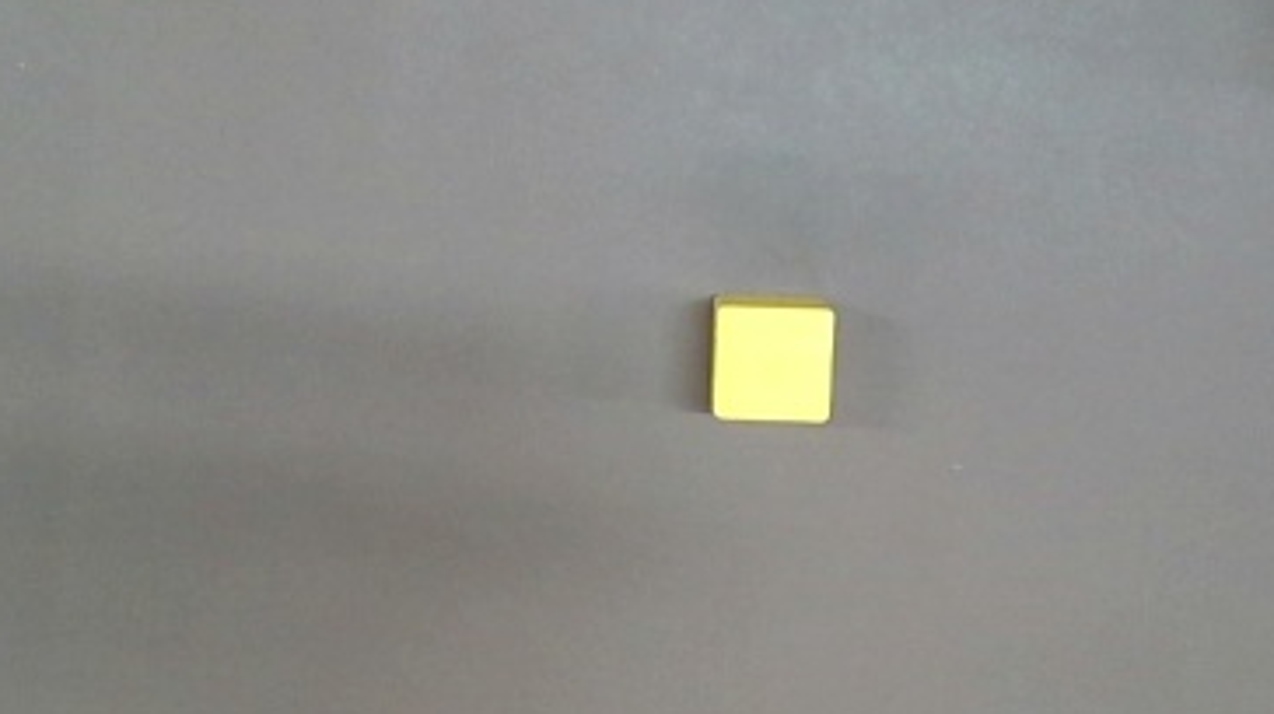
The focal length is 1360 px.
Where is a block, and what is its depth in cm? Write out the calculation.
Position in the image: (775, 362)
Endpoints: (710, 358), (836, 364)
Size in pixels = sqrt((836 - 710)**2 + (364 - 358)**2) = 126 px
Actual size ~ 5.4 cm
Distance from the camera = focal length * actual size / size in pixels = 1360 * 5.4 / 126 = 58.3 cm
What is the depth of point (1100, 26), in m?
0.61
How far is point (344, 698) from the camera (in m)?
0.65
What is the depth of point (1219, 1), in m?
0.61
